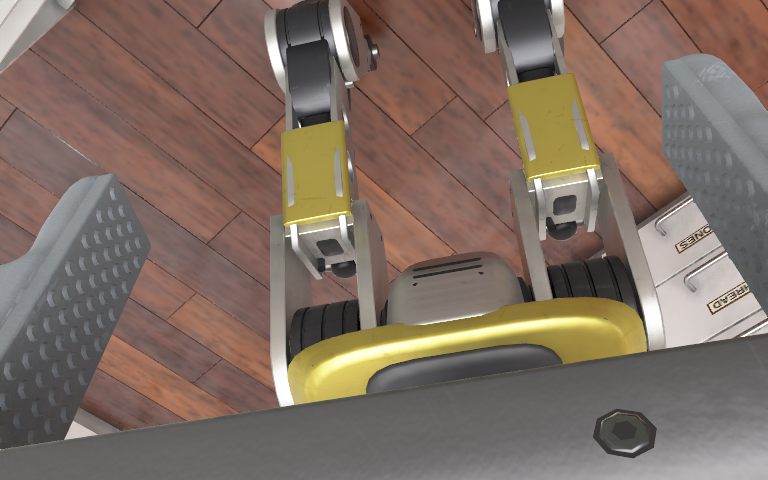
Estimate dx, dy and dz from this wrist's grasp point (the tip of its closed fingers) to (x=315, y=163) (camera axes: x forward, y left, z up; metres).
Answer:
(0.590, 0.069, 0.061)

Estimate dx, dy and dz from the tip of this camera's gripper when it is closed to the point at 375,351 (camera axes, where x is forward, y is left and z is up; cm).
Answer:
(42.1, 0.7, -10.3)

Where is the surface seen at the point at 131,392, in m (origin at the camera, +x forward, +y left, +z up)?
(1.867, 0.642, -0.388)

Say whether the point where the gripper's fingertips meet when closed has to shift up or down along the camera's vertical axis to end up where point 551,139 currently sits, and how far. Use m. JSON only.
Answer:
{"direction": "up", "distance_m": 0.079}

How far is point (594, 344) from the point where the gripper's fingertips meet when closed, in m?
0.452

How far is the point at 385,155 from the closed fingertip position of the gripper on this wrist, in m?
1.324

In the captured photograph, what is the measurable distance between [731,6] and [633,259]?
884mm

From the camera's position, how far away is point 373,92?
1.390 m

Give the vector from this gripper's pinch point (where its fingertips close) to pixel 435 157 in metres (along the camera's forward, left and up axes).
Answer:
(1.317, -0.103, 0.149)

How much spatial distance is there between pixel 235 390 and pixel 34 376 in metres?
1.810

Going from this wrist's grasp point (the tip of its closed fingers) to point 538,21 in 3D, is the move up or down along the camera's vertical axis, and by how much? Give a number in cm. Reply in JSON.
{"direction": "up", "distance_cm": 21.3}

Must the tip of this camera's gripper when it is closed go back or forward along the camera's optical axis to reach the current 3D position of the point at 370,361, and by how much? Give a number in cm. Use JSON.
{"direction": "forward", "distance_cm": 42.4}

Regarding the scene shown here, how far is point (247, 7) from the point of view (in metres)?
1.298

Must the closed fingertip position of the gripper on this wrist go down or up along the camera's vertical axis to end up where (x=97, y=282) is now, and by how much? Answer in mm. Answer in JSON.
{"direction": "down", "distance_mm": 24}

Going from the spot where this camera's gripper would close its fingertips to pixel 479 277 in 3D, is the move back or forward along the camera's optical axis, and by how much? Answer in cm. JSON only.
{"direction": "forward", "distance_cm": 46.5}

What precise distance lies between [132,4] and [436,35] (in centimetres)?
54.2

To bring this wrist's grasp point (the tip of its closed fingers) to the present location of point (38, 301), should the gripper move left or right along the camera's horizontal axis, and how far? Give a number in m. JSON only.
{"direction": "left", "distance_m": 0.057}

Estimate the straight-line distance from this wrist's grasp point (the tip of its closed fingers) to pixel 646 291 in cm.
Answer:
51.2

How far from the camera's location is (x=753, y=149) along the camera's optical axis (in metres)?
0.109

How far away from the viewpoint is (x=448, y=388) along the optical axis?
66 mm
